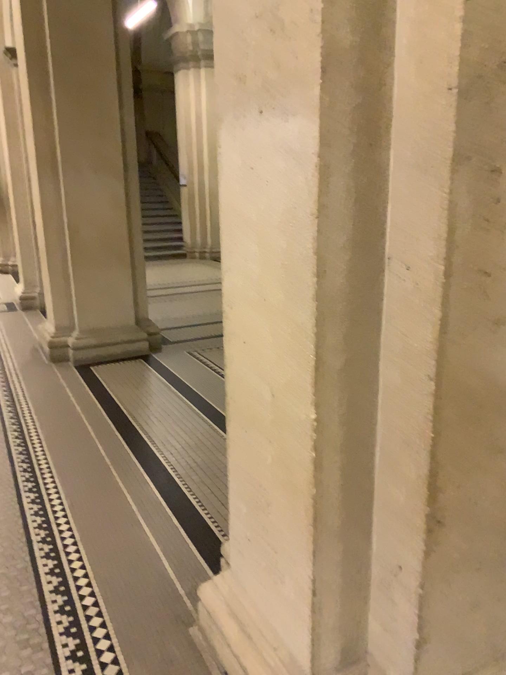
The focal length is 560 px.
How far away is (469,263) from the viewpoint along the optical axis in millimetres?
1172

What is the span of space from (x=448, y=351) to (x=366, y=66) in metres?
0.62

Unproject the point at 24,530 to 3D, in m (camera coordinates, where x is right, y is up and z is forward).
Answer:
(-1.09, -0.95, 2.67)

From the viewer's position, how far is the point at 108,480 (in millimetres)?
3105

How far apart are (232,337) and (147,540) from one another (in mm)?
1368

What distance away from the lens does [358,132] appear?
3.90 ft

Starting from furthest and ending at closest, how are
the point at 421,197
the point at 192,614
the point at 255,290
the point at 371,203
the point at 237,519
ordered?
the point at 192,614 > the point at 237,519 > the point at 255,290 > the point at 371,203 > the point at 421,197

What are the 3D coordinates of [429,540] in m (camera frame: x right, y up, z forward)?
(0.42, -0.49, 1.32)

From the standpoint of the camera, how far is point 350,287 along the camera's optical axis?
4.16ft

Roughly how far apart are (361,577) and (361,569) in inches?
1.0

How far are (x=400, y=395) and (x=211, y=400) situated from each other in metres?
3.06

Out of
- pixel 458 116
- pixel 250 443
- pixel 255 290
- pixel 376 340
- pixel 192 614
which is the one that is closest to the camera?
pixel 458 116

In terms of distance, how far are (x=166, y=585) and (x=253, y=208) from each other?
1618 mm

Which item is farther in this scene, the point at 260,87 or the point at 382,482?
the point at 382,482

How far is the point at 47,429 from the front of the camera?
3.76 metres

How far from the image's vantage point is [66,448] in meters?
3.49

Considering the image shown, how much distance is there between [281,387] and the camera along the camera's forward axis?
1414 millimetres

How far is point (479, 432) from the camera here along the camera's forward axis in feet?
4.29

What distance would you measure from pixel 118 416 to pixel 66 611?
1892 millimetres

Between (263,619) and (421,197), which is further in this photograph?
(263,619)

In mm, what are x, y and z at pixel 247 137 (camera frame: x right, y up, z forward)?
(-11, 487, 1416)

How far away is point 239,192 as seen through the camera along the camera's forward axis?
4.94ft
